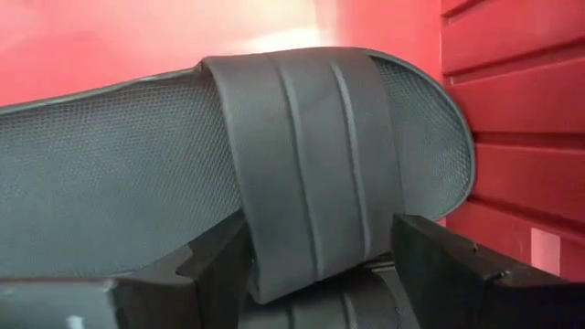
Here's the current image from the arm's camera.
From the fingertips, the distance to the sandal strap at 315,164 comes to 0.02 m.
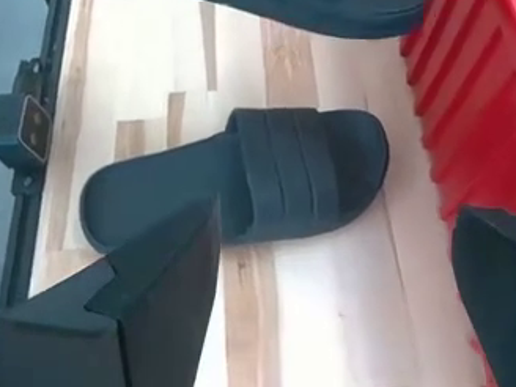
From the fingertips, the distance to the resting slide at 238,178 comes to 0.28 m.
